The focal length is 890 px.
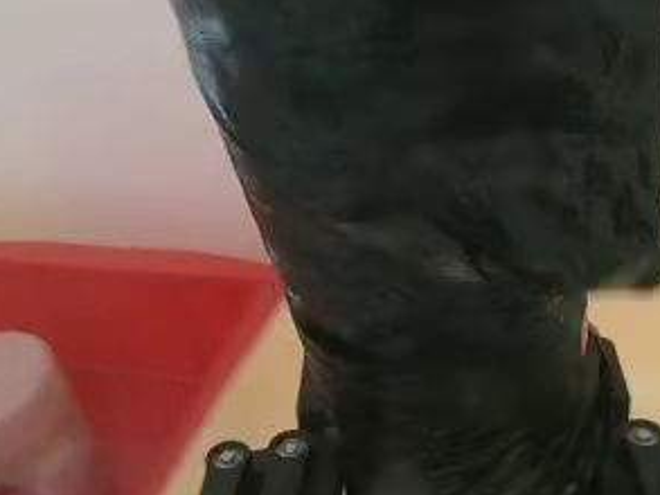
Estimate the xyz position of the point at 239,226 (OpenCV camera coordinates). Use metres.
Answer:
(-0.052, -0.013, 0.529)

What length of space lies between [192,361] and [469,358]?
359 millimetres

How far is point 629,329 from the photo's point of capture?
0.391 m

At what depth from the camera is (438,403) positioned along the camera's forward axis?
127mm

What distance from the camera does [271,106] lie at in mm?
92

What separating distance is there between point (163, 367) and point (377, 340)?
1.214 ft

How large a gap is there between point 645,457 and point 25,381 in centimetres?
28.7

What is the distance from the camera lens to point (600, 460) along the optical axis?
14.8 cm

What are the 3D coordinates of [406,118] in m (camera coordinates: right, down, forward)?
(0.008, -0.013, 0.091)

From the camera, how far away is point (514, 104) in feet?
0.300

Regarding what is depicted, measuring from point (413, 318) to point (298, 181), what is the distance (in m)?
0.026

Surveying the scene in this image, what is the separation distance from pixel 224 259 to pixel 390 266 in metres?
0.337

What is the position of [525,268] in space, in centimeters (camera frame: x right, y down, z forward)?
(2.4, 0.3, 10.5)

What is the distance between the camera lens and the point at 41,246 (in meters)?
0.476

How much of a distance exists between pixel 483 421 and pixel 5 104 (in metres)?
0.477

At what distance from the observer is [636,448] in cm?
14.5

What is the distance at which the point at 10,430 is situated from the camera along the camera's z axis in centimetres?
36.5

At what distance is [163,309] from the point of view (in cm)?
45.0
